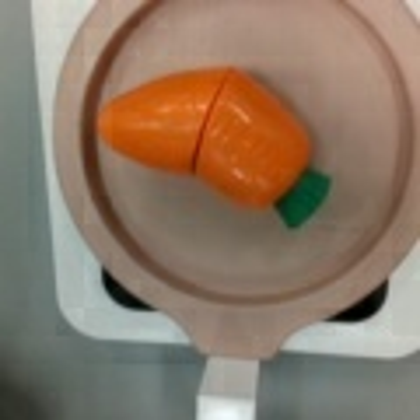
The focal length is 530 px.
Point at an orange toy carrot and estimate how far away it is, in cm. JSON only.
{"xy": [218, 127], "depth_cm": 15.1}
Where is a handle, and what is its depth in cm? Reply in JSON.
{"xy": [229, 386], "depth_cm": 18.2}
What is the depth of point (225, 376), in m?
0.188
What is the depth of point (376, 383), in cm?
25.1
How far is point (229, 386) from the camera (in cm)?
18.2
